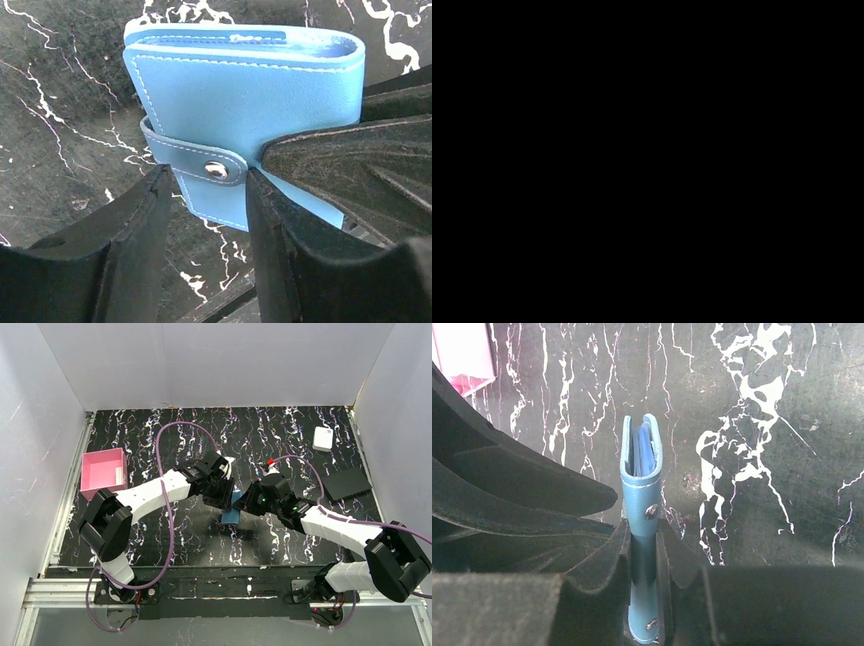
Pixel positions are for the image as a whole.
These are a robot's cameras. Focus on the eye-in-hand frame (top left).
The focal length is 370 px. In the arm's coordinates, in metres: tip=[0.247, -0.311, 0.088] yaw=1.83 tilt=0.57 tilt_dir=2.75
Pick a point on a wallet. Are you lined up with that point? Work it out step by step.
Wallet: at (241, 92)
Going straight down, the gripper lands at: (205, 173)
Gap right in the picture ≈ 0.004 m
Gap up in the picture ≈ 0.040 m
Picture right, in the arm's axes = (cos(yaw), sin(yaw)) = (cos(1.83), sin(1.83)) = (-0.256, 0.967)
Picture up, in the arm's axes = (-sin(yaw), cos(yaw)) = (-0.967, -0.256)
Move = gap right * picture right + gap up * picture up = 0.004 * (-0.256, 0.967) + 0.040 * (-0.967, -0.256) = (-0.040, -0.006) m
Target = tip + move = (0.247, -0.311) + (-0.040, -0.006) = (0.207, -0.317) m
Length of the move = sqrt((-0.040)^2 + (-0.006)^2) = 0.040 m
Lined up (within 0.02 m)? 0.040 >= 0.02, so no
